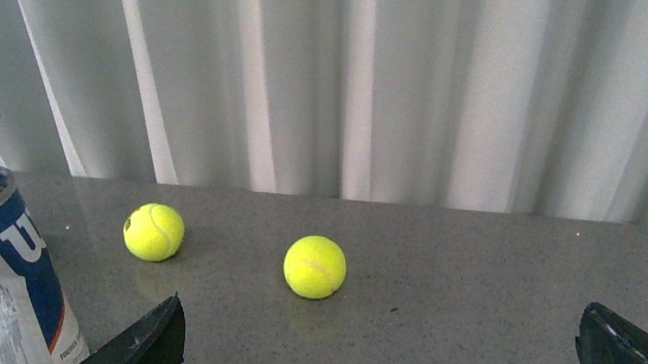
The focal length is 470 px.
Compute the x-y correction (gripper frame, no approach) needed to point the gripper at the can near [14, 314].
The gripper should go 213 millimeters left and 140 millimeters down.

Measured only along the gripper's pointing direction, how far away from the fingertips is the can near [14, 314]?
About 148 millimeters, forward only.

